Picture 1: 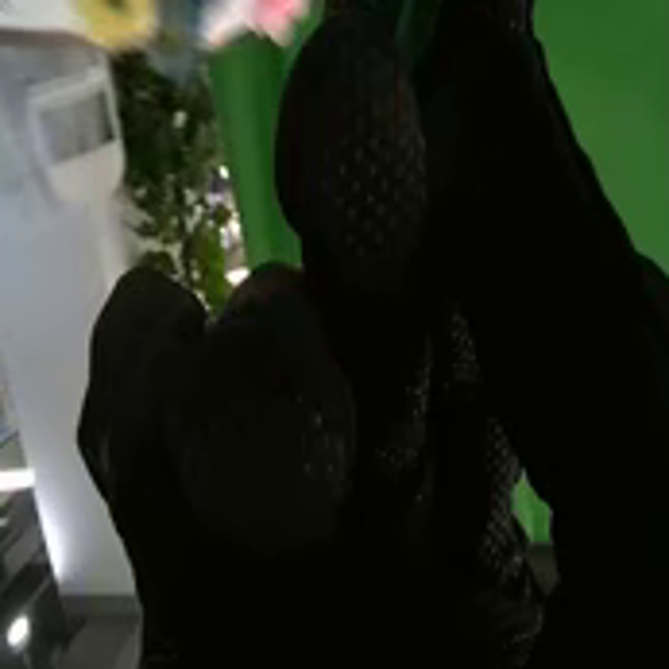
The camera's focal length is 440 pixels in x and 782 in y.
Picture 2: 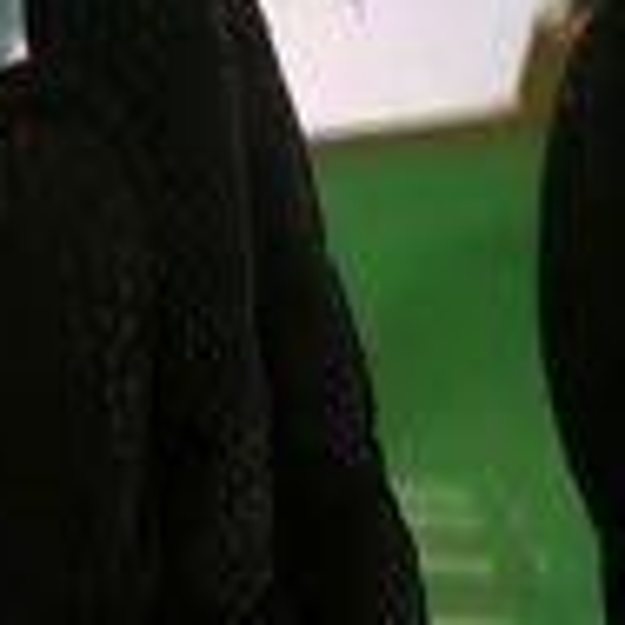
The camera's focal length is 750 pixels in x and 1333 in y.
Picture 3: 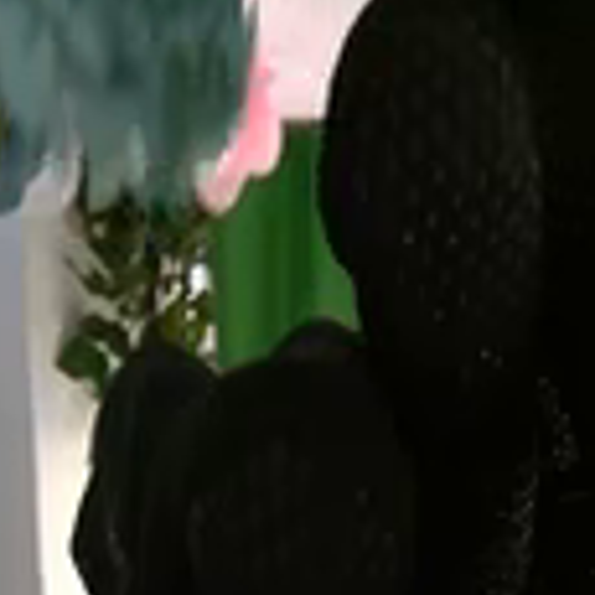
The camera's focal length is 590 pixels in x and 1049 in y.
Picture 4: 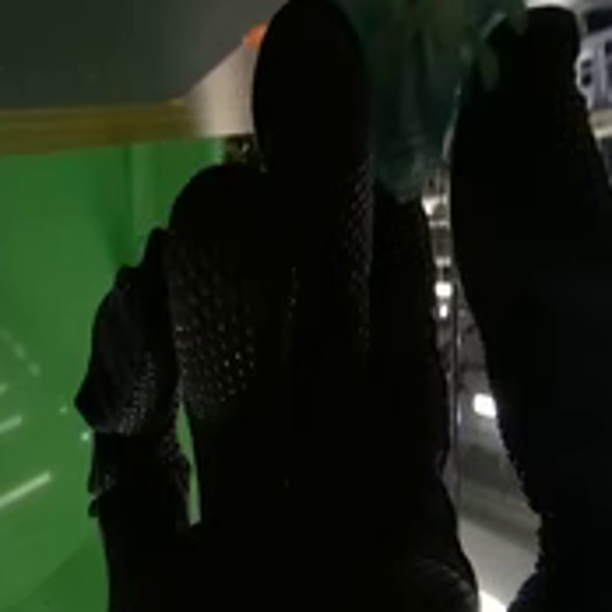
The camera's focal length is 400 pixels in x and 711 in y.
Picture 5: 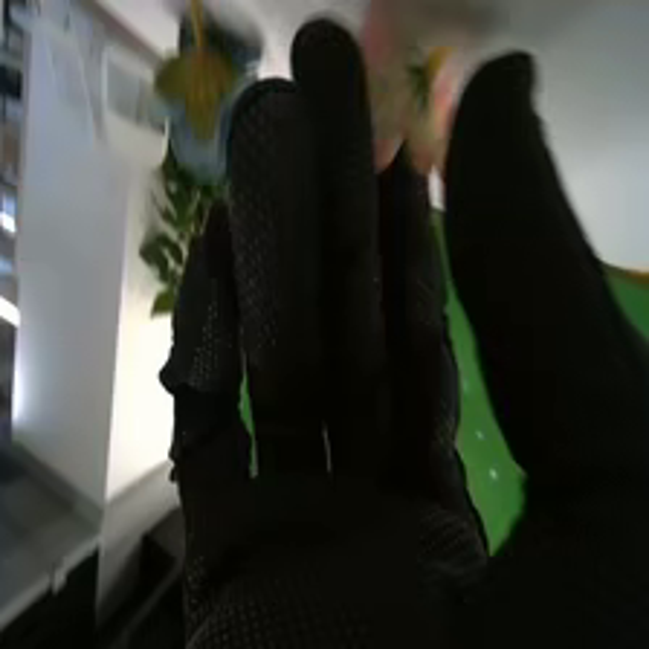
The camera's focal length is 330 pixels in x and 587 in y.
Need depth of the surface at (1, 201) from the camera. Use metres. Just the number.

3.06

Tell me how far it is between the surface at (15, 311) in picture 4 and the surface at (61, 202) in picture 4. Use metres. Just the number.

0.21

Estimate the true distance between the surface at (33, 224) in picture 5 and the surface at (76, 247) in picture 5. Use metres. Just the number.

0.42

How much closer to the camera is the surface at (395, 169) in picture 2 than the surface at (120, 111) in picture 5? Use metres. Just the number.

1.07

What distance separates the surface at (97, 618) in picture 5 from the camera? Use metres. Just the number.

2.44

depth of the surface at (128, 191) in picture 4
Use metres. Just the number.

1.25

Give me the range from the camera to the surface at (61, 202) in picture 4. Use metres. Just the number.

1.09

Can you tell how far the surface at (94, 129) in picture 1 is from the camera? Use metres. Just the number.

2.47

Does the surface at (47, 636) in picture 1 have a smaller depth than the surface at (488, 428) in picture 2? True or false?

False.

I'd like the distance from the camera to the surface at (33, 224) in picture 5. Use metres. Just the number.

2.52

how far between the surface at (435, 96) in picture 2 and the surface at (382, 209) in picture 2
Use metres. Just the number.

0.93

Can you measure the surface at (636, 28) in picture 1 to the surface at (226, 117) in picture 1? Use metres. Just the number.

1.15

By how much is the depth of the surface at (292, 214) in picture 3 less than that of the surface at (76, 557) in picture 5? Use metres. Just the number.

0.98

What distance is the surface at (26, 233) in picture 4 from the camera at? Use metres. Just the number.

1.02

